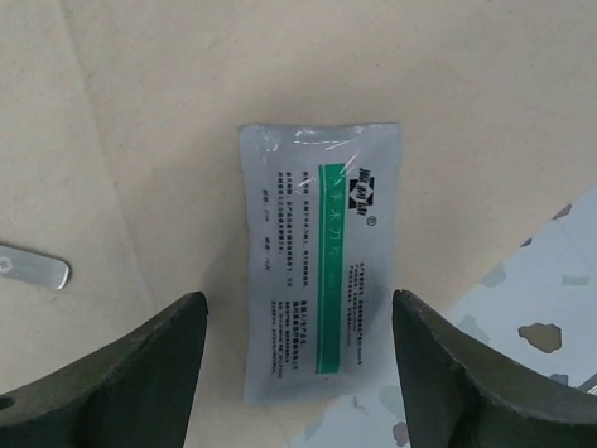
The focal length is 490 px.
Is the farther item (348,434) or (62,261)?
(348,434)

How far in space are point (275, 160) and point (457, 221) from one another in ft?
0.203

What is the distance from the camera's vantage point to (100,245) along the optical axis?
0.149 m

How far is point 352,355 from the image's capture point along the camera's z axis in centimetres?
16.5

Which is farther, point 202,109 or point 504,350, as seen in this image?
point 504,350

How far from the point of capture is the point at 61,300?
0.153 m

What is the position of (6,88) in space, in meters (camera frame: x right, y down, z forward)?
(-0.078, -0.036, 0.134)

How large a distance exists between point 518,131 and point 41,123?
0.139 m

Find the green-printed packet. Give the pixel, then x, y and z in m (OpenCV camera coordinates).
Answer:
[316,258], at (0.006, 0.010, 0.151)

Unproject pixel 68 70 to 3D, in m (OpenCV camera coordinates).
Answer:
(-0.061, -0.041, 0.134)

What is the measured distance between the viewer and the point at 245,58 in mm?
136

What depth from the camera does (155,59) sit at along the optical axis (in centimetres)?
13.5

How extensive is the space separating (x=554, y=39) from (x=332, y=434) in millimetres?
152

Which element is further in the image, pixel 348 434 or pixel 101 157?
pixel 348 434

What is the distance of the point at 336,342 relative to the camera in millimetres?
161

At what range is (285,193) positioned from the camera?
0.145 meters

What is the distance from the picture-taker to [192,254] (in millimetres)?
152

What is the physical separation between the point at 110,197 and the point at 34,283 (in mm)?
35
